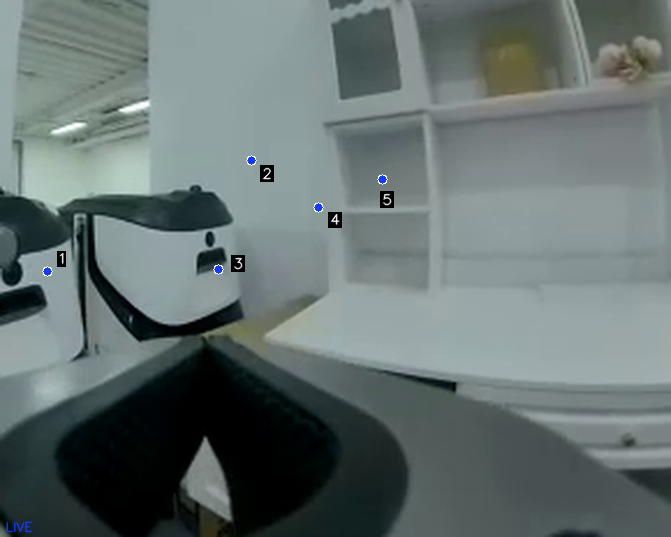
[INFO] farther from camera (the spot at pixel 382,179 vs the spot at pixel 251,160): The spot at pixel 251,160.
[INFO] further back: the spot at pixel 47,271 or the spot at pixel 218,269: The spot at pixel 218,269.
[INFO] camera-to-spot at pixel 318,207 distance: 1.29 m.
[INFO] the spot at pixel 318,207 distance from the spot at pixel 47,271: 0.92 m.
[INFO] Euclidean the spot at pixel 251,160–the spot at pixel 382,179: 0.54 m.
